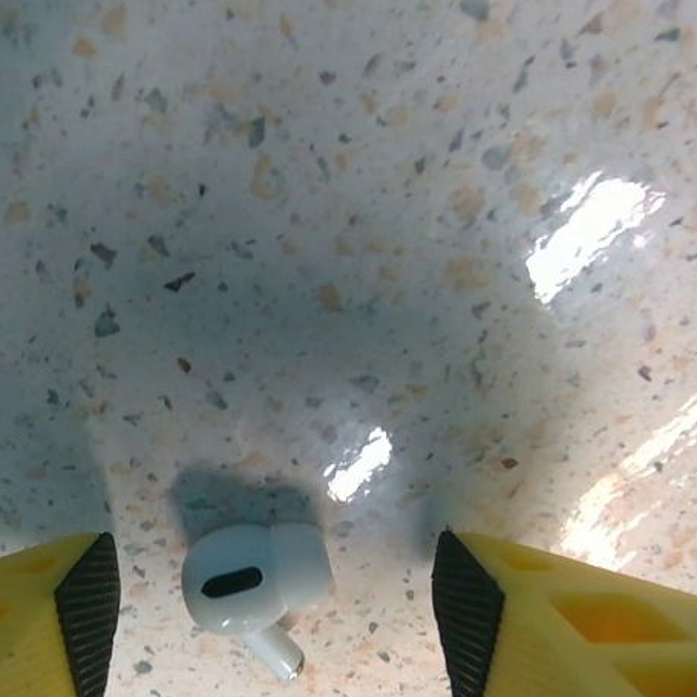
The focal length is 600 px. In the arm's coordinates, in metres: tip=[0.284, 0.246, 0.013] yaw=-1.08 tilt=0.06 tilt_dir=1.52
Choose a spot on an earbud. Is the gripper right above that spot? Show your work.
Earbud: pixel (247, 573)
Spot straight below the gripper: (277, 564)
Gap right in the picture ≈ -0.003 m
Gap up in the picture ≈ 0.004 m
Picture right, in the arm's axes = (cos(yaw), sin(yaw)) = (cos(-1.08), sin(-1.08)) = (0.471, -0.882)
Picture up, in the arm's axes = (-sin(yaw), cos(yaw)) = (0.882, 0.471)
Move = gap right × picture right + gap up × picture up = -0.003 × (0.471, -0.882) + 0.004 × (0.882, 0.471) = (0.002, 0.005) m
New position = tip + move = (0.284, 0.246) + (0.002, 0.005) = (0.286, 0.251) m
Length of the move = √(0.002² + 0.005²) = 0.005 m
Lined up (within 0.02 m)? 0.005 < 0.02, so yes
